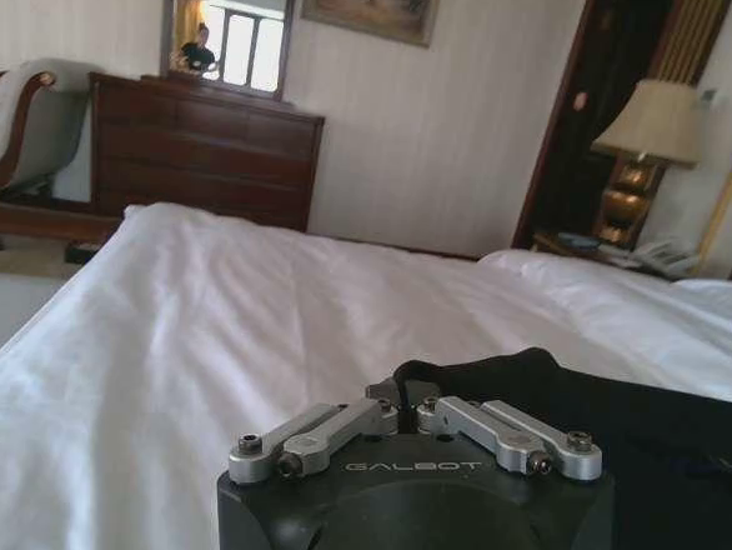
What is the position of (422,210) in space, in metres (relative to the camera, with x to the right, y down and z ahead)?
(0.403, -0.454, 3.486)

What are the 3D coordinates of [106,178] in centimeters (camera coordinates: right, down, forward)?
(-134.8, -50.3, 256.6)

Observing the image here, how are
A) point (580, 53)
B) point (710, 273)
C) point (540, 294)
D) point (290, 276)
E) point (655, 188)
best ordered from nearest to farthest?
point (290, 276) < point (540, 294) < point (710, 273) < point (655, 188) < point (580, 53)

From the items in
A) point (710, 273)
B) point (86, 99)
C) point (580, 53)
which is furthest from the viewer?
point (580, 53)

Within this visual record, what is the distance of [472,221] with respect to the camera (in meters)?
3.588

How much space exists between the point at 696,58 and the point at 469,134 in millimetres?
1382

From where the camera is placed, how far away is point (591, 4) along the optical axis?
120.69 inches

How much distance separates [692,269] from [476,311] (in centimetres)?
145.5

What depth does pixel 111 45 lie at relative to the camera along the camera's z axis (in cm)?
279.1

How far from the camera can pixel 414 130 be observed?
10.757 ft

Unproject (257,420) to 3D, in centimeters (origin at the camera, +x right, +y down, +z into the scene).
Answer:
(-12.3, 16.7, 56.2)

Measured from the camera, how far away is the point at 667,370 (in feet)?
3.008

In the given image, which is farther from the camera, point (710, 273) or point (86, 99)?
point (86, 99)

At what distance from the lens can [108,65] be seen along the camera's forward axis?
282.1 cm

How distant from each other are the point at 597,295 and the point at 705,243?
1295 mm

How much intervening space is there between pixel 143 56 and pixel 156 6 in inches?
11.08

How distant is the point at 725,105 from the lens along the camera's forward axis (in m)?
2.087

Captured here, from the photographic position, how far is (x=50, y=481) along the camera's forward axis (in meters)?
0.429

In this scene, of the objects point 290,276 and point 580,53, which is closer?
point 290,276

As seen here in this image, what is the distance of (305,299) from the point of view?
905 millimetres

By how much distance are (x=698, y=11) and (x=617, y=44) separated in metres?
0.884

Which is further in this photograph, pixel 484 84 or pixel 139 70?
pixel 484 84

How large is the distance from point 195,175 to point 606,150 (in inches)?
81.03
